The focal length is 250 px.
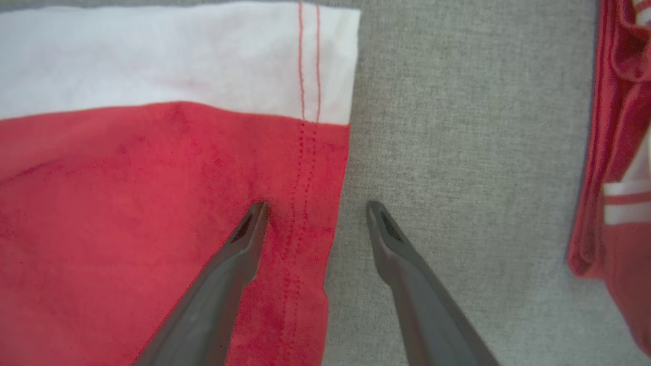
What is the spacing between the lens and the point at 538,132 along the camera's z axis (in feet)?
0.304

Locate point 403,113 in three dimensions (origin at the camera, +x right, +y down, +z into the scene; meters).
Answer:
(0.029, -0.026, 0.093)

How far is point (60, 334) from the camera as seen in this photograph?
101mm

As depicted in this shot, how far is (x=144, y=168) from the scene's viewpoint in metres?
0.093

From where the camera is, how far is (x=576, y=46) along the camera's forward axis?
9.0 cm

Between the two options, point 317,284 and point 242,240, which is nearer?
point 242,240

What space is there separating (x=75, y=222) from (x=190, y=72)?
7.6cm

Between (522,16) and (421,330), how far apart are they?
4.54 inches

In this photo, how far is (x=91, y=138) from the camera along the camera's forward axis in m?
0.088

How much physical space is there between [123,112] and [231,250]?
0.064 m

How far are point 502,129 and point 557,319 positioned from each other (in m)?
0.087

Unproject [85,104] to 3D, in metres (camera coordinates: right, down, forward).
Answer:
(-0.089, -0.029, 0.089)

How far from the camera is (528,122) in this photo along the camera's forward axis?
0.092 metres

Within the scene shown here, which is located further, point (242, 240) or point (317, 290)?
point (317, 290)

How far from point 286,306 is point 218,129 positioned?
0.243ft

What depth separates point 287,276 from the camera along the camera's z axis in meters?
0.099

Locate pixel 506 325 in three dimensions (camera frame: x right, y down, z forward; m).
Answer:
(0.078, 0.062, 0.104)

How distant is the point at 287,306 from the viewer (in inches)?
3.97

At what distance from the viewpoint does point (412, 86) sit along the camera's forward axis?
9.2 cm

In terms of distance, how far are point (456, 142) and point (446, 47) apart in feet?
0.116
